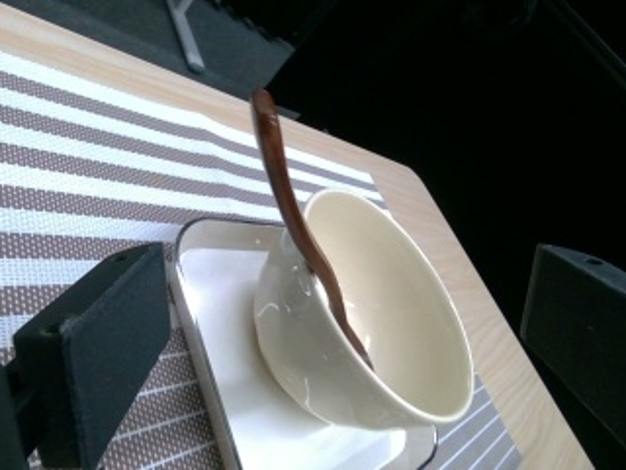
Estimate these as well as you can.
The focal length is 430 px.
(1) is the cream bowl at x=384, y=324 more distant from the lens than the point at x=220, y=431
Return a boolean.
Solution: true
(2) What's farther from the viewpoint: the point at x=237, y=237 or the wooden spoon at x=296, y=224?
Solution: point at x=237, y=237
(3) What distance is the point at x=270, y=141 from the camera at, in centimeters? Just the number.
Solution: 10.5
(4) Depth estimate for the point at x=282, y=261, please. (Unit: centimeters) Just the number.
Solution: 18.1
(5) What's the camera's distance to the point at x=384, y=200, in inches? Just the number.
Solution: 18.1
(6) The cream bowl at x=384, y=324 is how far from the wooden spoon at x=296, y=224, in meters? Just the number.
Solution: 0.143
